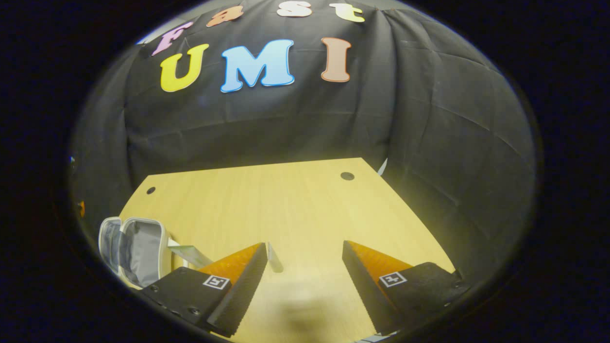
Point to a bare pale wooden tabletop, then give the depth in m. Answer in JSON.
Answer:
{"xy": [284, 204], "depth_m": 0.419}

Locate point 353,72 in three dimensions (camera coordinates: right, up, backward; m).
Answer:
(0.253, 0.589, -0.632)

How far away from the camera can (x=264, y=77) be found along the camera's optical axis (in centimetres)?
59.0

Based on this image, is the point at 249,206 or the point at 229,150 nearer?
the point at 249,206

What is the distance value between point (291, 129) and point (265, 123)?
5.20 inches

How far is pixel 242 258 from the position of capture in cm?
10.2

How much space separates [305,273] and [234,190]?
360mm

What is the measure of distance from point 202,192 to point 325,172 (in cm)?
44.8

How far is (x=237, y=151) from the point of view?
729mm

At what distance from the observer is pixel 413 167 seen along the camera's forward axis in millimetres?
626

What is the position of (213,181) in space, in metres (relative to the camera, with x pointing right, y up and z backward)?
(-0.337, -0.040, -0.504)

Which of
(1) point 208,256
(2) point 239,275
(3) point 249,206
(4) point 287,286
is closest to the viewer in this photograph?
(2) point 239,275

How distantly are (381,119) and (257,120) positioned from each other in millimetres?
640

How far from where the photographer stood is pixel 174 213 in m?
0.346

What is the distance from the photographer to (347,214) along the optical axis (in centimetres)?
38.3

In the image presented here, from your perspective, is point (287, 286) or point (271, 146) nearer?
point (287, 286)

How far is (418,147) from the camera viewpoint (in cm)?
58.9

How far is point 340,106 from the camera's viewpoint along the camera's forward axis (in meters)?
0.716
